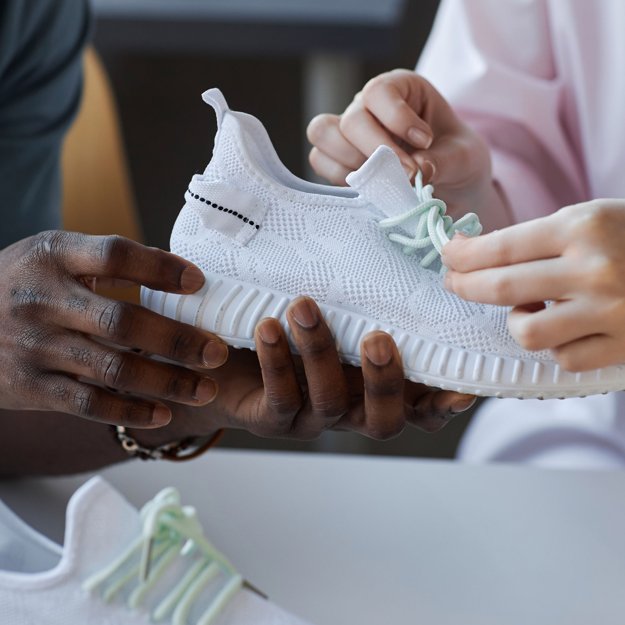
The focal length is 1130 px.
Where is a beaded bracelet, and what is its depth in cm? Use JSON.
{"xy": [165, 448], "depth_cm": 65.2}
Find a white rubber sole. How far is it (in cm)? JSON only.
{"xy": [416, 351], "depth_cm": 52.2}
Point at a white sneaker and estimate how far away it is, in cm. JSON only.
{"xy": [355, 271], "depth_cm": 54.2}
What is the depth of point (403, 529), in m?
0.65
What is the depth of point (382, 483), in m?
0.70
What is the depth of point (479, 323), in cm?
52.0
